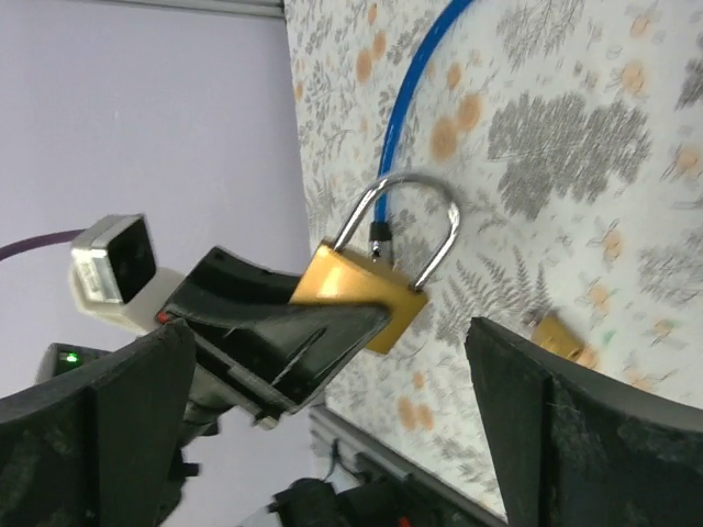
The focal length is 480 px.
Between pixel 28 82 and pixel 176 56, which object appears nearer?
pixel 28 82

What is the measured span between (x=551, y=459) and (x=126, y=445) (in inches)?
3.41

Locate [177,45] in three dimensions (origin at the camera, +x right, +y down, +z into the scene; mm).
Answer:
(-294, -367, 789)

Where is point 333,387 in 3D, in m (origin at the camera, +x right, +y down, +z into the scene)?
(-0.029, 0.195, 0.745)

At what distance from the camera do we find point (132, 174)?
2.473ft

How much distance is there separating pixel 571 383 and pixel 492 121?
0.323 meters

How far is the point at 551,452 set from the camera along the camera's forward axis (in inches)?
3.65

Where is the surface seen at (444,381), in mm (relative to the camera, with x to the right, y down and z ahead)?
(91, 116, 470)

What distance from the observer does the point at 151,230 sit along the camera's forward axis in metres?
0.763

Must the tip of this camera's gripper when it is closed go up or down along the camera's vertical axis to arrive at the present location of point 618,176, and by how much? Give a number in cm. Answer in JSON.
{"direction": "up", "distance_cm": 7.2}

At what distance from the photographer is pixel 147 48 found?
76.8cm

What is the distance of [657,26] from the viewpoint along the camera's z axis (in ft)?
0.851

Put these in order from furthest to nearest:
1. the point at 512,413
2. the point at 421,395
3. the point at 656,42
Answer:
the point at 421,395
the point at 656,42
the point at 512,413

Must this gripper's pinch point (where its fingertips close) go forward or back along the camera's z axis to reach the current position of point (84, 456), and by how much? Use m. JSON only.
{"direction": "back", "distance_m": 0.068}

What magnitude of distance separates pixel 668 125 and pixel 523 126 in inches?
4.11

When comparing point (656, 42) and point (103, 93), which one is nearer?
point (656, 42)

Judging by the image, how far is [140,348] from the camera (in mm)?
110

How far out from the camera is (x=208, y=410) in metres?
0.300

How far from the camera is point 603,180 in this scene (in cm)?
29.6

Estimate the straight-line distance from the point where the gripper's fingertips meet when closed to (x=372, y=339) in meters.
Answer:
0.122

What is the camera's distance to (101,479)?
8.7 centimetres

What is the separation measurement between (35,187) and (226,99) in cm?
33.6

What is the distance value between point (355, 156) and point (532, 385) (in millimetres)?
521

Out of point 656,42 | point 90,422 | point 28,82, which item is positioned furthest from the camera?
point 28,82

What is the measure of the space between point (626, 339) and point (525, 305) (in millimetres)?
81

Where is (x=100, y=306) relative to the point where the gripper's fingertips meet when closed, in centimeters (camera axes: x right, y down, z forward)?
(-13.8, 0.5, 11.8)
